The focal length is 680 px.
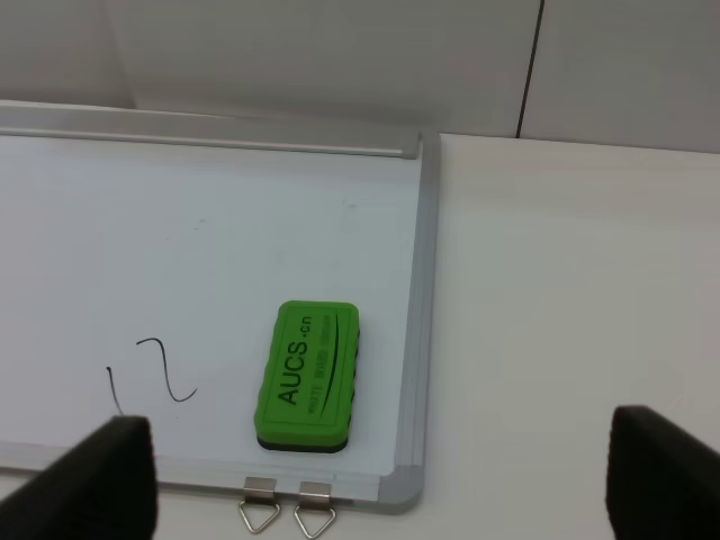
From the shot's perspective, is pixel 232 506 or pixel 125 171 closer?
pixel 232 506

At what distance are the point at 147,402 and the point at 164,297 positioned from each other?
8.8cm

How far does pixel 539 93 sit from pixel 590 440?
331mm

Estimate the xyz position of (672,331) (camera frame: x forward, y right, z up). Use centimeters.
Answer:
(48.8, 21.9, -4.3)

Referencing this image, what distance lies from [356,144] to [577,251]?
0.723 feet

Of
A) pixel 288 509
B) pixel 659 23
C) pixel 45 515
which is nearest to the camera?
pixel 45 515

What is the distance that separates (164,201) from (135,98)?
16.9cm

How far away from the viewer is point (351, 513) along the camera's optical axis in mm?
389

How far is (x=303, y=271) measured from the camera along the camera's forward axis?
519 millimetres

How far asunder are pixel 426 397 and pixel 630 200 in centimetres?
27.4

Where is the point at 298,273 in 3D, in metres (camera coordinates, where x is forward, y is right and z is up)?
(0.517, -0.048, -0.002)

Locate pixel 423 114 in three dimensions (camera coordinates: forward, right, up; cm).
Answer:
(65.3, 5.8, 14.9)

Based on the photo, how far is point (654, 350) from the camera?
0.47 m

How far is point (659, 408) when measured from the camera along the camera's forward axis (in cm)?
44.3

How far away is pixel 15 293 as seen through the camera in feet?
1.64

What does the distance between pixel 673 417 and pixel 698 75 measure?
0.32 metres

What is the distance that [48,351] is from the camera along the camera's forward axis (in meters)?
0.47

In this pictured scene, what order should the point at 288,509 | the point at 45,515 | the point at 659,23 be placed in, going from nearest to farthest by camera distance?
1. the point at 45,515
2. the point at 288,509
3. the point at 659,23

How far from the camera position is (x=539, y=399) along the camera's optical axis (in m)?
0.44

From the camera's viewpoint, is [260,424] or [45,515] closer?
[45,515]

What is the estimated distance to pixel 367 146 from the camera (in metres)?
0.63

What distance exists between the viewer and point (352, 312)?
0.47m

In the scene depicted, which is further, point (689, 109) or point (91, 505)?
point (689, 109)
